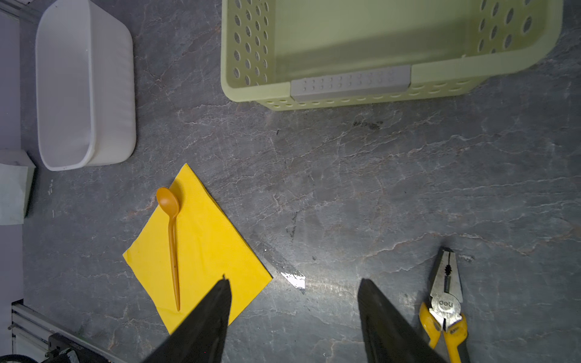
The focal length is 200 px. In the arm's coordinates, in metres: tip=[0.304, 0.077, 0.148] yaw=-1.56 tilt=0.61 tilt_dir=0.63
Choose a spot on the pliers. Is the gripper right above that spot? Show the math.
Pliers: at (442, 319)
Going straight down, the gripper lands at: (338, 226)
Gap right in the picture ≈ 0.090 m
Gap up in the picture ≈ -0.065 m
Picture right, in the arm's axes = (cos(yaw), sin(yaw)) = (cos(-1.56), sin(-1.56)) = (0.011, -1.000)
Picture up, in the arm's axes = (-sin(yaw), cos(yaw)) = (1.000, 0.011)
Move = gap right × picture right + gap up × picture up = 0.090 × (0.011, -1.000) + (-0.065) × (1.000, 0.011) = (-0.064, -0.091) m
New position = tip + move = (0.304, 0.077) + (-0.064, -0.091) = (0.240, -0.014) m
Distance to move = √((-0.064)² + (-0.091)²) = 0.111 m
Lined up (within 0.02 m)? 0.111 ≥ 0.02, so no
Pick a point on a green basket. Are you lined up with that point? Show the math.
Green basket: at (444, 44)
Going straight down, the gripper lands at: (338, 226)
Gap right in the picture ≈ 0.096 m
Gap up in the picture ≈ 0.161 m
Picture right, in the arm's axes = (cos(yaw), sin(yaw)) = (cos(-1.56), sin(-1.56)) = (0.011, -1.000)
Picture up, in the arm's axes = (-sin(yaw), cos(yaw)) = (1.000, 0.011)
Move = gap right × picture right + gap up × picture up = 0.096 × (0.011, -1.000) + 0.161 × (1.000, 0.011) = (0.162, -0.094) m
New position = tip + move = (0.304, 0.077) + (0.162, -0.094) = (0.466, -0.017) m
Distance to move = √(0.162² + (-0.094)²) = 0.187 m
Lined up (within 0.02 m)? 0.187 ≥ 0.02, so no
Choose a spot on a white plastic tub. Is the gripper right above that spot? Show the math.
White plastic tub: at (93, 52)
Going straight down, the gripper lands at: (338, 226)
Gap right in the picture ≈ -0.327 m
Gap up in the picture ≈ 0.213 m
Picture right, in the arm's axes = (cos(yaw), sin(yaw)) = (cos(-1.56), sin(-1.56)) = (0.011, -1.000)
Picture up, in the arm's axes = (-sin(yaw), cos(yaw)) = (1.000, 0.011)
Move = gap right × picture right + gap up × picture up = -0.327 × (0.011, -1.000) + 0.213 × (1.000, 0.011) = (0.209, 0.329) m
New position = tip + move = (0.304, 0.077) + (0.209, 0.329) = (0.513, 0.406) m
Distance to move = √(0.209² + 0.329²) = 0.390 m
Lined up (within 0.02 m)? 0.390 ≥ 0.02, so no
